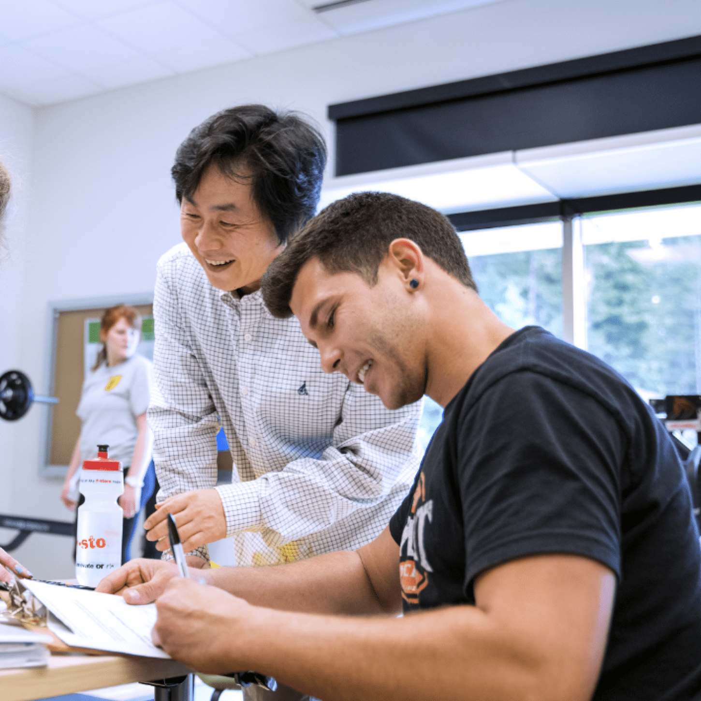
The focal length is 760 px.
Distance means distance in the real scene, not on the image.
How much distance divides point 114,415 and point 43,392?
1.11 metres

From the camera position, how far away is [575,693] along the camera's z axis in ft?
1.93

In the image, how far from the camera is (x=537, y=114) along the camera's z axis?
3307mm

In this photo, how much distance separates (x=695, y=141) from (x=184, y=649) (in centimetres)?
277

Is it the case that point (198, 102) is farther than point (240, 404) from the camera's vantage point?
Yes

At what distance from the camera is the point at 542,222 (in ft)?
12.0

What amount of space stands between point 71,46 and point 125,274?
124 centimetres

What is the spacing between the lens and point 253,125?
142cm

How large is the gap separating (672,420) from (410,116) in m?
1.97

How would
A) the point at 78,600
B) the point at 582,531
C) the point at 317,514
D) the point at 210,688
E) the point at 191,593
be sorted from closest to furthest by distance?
the point at 582,531 < the point at 191,593 < the point at 78,600 < the point at 317,514 < the point at 210,688

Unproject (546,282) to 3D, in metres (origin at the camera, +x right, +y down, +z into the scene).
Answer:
(0.94, -0.32, 3.64)

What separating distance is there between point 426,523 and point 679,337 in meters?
2.93

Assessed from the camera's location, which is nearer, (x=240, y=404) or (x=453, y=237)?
(x=453, y=237)

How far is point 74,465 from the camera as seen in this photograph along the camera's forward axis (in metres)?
3.94

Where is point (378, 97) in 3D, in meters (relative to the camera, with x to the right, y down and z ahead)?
(0.13, -1.22, 3.67)

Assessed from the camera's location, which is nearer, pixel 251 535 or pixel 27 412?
pixel 251 535

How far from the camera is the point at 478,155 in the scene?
3396 millimetres

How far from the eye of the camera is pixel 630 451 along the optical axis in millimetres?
676

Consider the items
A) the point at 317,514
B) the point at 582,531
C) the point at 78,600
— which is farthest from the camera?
the point at 317,514

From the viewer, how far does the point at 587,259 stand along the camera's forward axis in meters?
3.58

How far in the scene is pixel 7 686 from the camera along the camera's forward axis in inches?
26.7

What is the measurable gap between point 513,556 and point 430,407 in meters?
3.16

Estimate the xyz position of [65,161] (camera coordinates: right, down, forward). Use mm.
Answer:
(-1781, -1181, 4758)
